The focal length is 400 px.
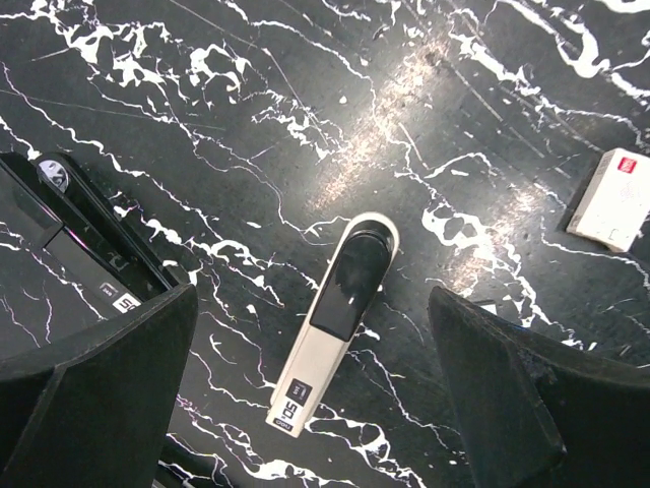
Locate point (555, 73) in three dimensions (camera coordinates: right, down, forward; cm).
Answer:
(14.7, -10.7, 24.3)

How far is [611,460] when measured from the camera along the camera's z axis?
0.201 ft

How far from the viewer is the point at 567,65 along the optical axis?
0.792ft

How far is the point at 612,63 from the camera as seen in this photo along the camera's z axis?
23.8 cm

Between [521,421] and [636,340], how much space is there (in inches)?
9.20

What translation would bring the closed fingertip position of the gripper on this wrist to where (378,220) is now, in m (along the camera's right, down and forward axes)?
(0.042, -0.036, 0.112)

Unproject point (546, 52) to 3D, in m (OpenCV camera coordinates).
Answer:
(0.141, -0.120, 0.242)

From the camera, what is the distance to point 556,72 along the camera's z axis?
0.24 m

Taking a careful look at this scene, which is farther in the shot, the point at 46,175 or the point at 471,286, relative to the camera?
the point at 46,175

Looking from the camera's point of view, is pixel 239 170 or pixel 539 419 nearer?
pixel 539 419

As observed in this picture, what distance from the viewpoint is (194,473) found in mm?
301

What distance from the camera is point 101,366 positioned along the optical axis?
8.3cm

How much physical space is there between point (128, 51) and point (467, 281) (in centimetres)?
28.2

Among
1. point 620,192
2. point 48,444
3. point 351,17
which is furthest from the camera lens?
point 351,17

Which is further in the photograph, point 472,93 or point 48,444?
point 472,93

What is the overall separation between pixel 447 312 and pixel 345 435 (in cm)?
19.2

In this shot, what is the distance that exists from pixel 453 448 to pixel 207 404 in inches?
7.03

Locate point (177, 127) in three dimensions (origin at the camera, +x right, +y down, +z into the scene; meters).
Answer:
(-0.098, -0.084, 0.277)

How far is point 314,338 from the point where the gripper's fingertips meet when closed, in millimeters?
86

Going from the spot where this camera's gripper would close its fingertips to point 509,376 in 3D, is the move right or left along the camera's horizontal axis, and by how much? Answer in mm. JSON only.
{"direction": "right", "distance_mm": 45}

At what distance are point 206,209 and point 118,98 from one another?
0.10 meters

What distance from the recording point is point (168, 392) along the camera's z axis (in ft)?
0.40

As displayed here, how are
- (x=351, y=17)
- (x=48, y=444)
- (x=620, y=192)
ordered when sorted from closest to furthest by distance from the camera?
1. (x=48, y=444)
2. (x=620, y=192)
3. (x=351, y=17)

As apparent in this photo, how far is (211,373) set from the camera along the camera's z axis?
0.29 meters

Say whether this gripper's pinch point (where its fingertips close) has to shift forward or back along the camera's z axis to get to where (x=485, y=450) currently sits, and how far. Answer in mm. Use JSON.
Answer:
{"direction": "back", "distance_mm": 49}

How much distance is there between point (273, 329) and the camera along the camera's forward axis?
0.28 meters
